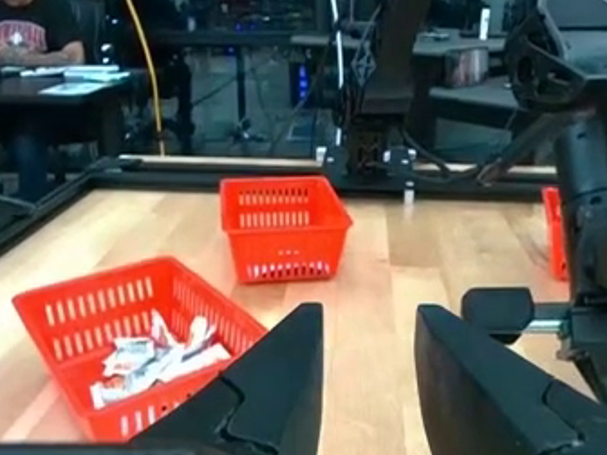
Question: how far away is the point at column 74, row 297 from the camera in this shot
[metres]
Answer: 0.411

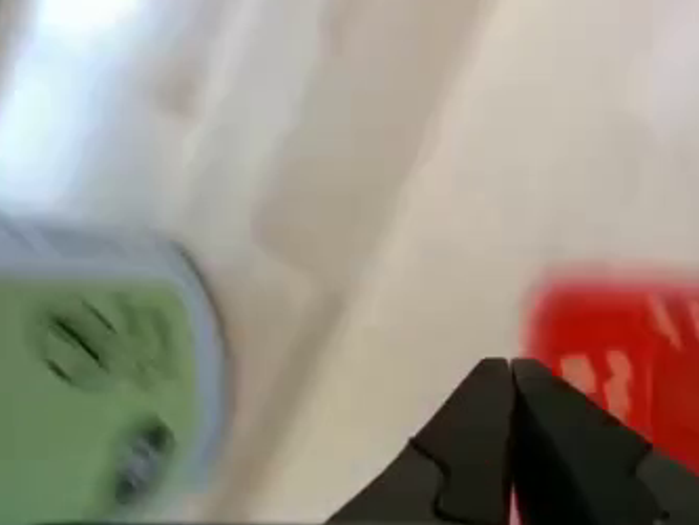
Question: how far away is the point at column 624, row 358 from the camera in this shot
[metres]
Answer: 0.171

